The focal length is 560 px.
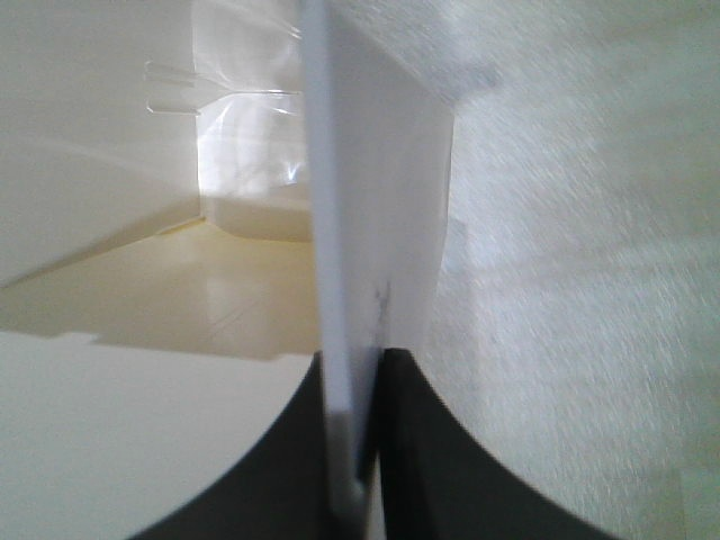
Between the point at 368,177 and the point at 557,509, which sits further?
the point at 368,177

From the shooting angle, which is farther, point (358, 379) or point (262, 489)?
point (358, 379)

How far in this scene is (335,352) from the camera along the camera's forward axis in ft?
0.321

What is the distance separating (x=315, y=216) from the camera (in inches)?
3.56

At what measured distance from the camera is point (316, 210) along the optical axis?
0.089 metres

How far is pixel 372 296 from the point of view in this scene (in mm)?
115

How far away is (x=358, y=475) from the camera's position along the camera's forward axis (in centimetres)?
8.9

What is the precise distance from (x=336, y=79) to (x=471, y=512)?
6.5cm

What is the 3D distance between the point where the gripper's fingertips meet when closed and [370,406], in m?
0.020

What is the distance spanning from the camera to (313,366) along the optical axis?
0.106 m

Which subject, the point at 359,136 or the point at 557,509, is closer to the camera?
the point at 557,509

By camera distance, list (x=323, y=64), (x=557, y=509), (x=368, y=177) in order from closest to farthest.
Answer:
(x=557, y=509)
(x=323, y=64)
(x=368, y=177)

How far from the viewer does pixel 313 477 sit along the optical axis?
0.235 feet

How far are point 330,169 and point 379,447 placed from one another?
0.045 meters

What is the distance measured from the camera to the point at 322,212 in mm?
88

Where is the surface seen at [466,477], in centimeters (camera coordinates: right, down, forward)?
(1.4, 2.9, 7.2)

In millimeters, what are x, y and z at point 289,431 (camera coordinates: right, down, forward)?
(-11, 27, 84)

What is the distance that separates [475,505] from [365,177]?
0.062 meters

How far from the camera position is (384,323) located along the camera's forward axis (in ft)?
0.423

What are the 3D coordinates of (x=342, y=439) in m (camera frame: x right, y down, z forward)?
(-0.003, 0.028, 0.085)

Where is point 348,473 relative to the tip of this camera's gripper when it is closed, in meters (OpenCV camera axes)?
(-0.002, -0.001, -0.047)

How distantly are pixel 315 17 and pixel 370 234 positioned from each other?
42 mm

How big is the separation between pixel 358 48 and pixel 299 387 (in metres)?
0.064

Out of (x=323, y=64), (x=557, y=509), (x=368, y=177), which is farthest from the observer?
(x=368, y=177)
